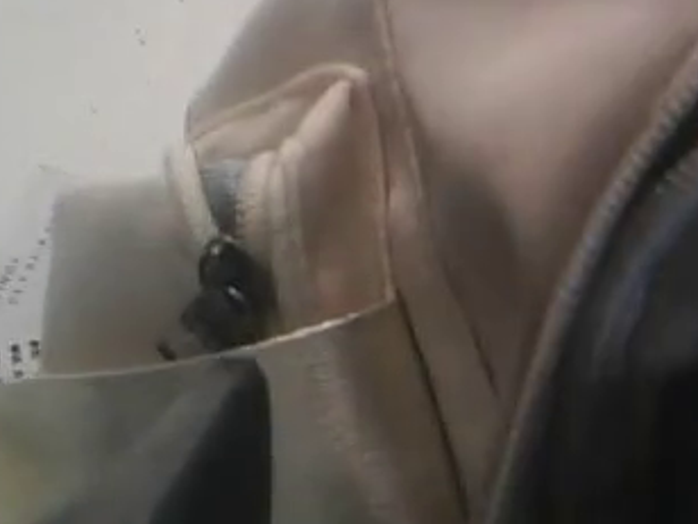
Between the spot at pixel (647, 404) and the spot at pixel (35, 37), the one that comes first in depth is the spot at pixel (647, 404).
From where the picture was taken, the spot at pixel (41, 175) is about 30.7 cm away.
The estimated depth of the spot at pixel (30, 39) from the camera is 31.8 cm.
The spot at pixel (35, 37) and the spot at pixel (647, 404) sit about 25.0 cm from each other.
